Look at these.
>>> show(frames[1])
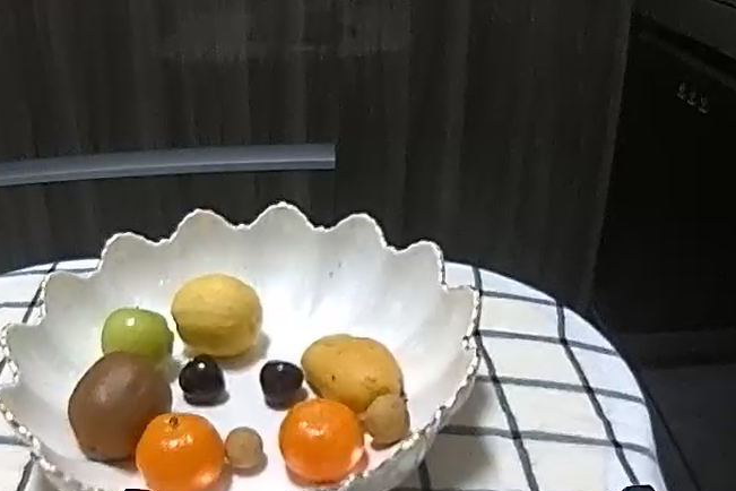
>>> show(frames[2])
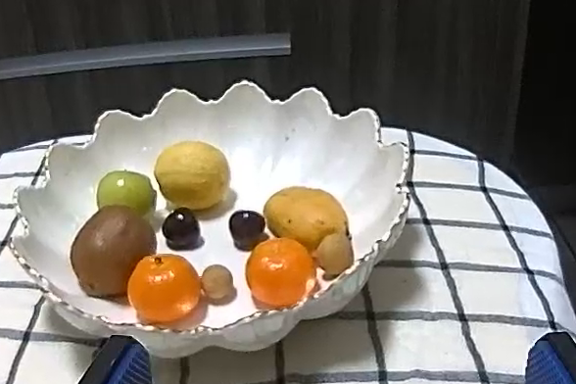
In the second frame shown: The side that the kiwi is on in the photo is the left.
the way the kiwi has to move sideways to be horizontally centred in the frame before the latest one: right.
